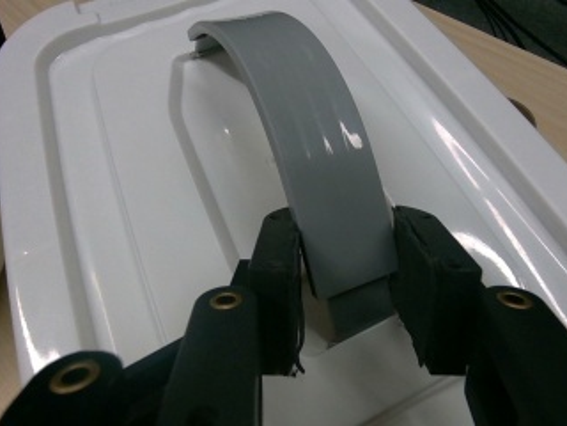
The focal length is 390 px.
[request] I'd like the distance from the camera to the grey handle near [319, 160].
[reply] The distance from the camera to the grey handle near [319, 160] is 9.9 cm.
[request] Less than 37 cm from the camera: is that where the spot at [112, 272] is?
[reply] yes
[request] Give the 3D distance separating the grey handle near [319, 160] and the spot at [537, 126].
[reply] From the grey handle near [319, 160] to the spot at [537, 126] it is 26.7 cm.
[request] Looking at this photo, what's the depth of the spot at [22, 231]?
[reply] The z-distance from the camera to the spot at [22, 231] is 18.4 cm.
